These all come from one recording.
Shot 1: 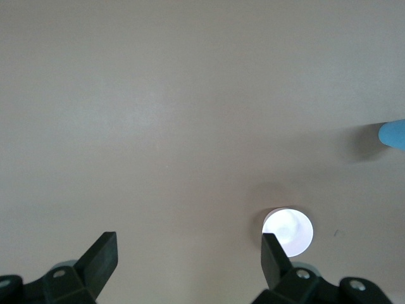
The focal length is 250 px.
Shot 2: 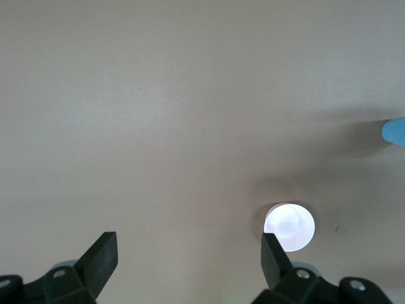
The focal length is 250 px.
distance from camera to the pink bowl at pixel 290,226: 61.1 cm
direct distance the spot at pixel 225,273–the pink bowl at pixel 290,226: 21.0 cm
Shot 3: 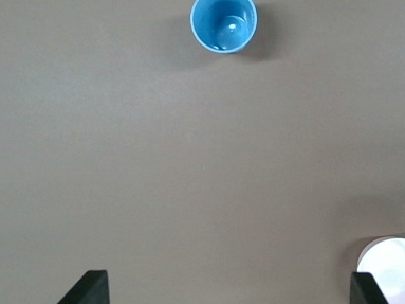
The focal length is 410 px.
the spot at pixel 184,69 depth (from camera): 62.6 cm
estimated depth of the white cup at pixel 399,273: 60.0 cm
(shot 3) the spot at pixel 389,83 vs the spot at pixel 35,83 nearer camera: the spot at pixel 389,83
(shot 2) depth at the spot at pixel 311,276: 10.2 cm
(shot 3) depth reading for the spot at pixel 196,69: 62.3 cm
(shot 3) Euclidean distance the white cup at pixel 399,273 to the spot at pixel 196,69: 44.1 cm
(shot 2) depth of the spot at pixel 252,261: 63.8 cm
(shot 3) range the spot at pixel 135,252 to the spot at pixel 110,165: 14.3 cm
